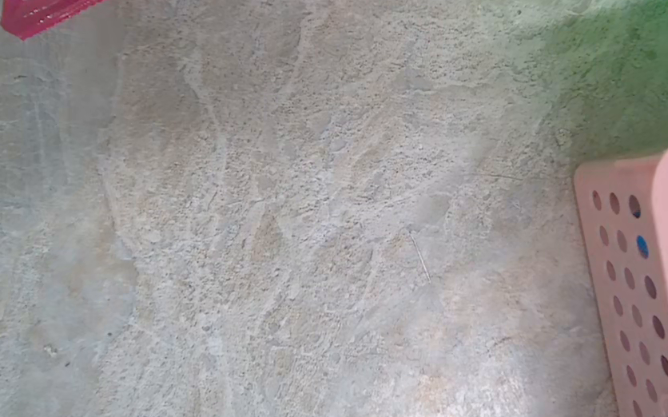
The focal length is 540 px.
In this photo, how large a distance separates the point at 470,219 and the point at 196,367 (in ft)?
0.428

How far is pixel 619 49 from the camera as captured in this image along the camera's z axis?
0.238m

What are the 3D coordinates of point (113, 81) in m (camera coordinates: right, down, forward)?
(-0.089, -0.050, 0.233)

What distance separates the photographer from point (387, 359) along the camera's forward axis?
24.7cm

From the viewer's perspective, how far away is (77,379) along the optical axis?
0.243m

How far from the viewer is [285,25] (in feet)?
0.762

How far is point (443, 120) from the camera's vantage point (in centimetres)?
23.8

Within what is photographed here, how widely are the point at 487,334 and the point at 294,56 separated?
14.7cm

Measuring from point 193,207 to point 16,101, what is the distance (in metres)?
0.079

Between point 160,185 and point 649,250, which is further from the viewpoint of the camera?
point 160,185

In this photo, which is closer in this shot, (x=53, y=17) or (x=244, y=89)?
(x=53, y=17)

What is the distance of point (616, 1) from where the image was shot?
23.6 cm

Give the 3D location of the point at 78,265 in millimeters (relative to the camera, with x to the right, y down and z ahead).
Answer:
(-100, 19, 239)

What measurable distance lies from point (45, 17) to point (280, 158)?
9.7cm

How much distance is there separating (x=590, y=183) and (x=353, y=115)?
0.109m

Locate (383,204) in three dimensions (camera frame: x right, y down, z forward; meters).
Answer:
(0.024, -0.002, 0.241)

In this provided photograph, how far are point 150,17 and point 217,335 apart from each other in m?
0.128

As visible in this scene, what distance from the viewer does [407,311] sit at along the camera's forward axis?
0.245 metres

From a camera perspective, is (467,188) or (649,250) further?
(467,188)

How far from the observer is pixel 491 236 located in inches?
9.60

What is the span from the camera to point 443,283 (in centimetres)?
24.5
